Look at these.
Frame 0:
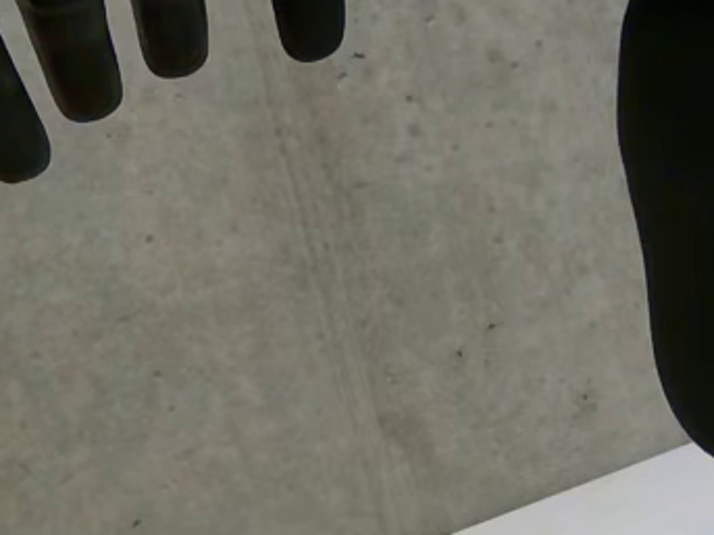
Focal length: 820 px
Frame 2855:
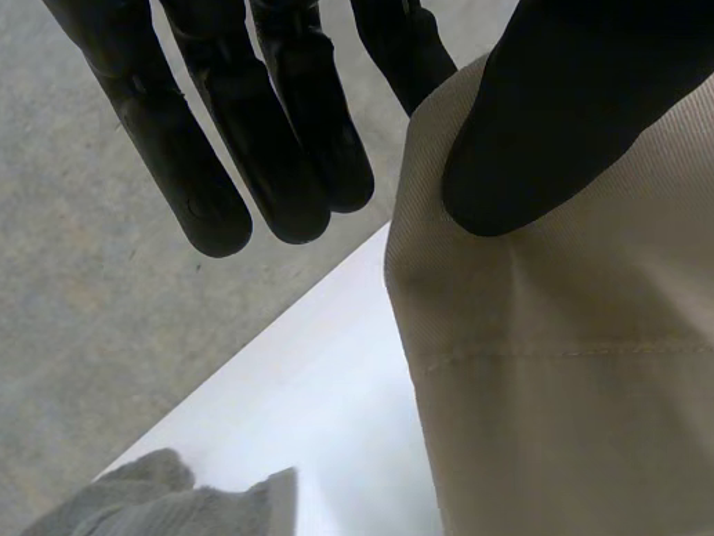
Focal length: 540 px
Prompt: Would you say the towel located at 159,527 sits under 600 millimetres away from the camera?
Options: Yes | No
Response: Yes

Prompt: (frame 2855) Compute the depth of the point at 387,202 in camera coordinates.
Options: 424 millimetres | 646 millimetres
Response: 646 millimetres

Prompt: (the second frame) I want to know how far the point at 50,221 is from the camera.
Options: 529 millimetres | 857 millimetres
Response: 529 millimetres

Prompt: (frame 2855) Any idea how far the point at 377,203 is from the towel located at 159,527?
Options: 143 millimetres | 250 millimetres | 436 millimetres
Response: 436 millimetres

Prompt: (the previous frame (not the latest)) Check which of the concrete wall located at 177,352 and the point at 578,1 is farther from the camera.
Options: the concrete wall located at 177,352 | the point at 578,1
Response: the point at 578,1

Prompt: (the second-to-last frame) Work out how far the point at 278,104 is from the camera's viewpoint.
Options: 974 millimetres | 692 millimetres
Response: 692 millimetres

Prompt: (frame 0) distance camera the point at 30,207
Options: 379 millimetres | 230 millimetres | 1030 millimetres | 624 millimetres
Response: 624 millimetres

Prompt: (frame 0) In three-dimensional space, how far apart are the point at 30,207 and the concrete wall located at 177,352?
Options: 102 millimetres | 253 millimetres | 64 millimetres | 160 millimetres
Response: 160 millimetres

